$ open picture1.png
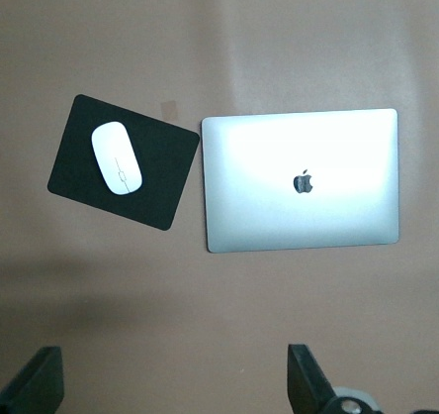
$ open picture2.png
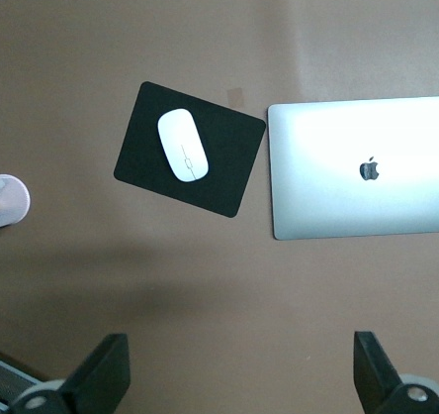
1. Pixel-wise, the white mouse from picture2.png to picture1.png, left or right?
left
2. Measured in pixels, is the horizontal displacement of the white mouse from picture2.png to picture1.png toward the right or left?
left
